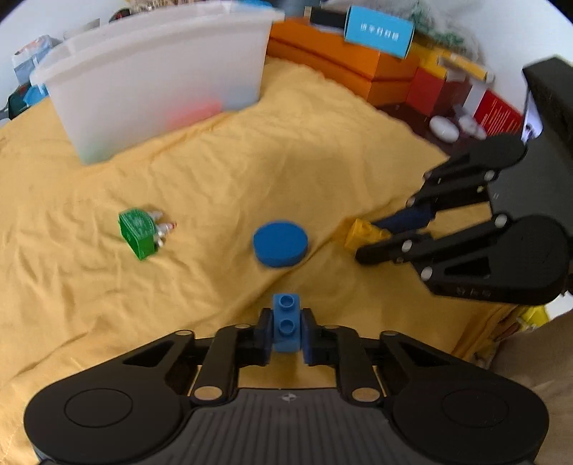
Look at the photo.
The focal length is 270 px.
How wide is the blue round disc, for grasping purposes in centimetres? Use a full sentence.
Side to side, the width of the blue round disc is about 3.9 cm.
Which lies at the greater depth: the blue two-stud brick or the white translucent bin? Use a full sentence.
Of the two, the blue two-stud brick and the white translucent bin, the farther is the white translucent bin.
